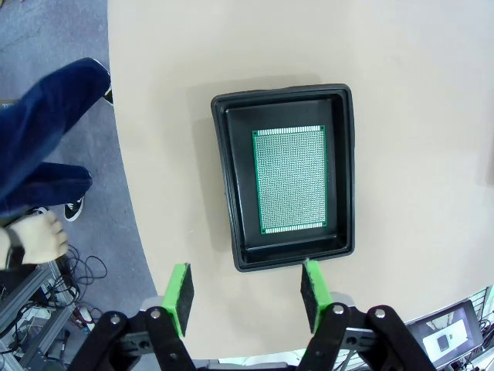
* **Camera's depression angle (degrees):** 74
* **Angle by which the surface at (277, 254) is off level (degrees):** 75
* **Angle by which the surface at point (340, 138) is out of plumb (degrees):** 10
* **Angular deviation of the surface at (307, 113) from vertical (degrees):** 87
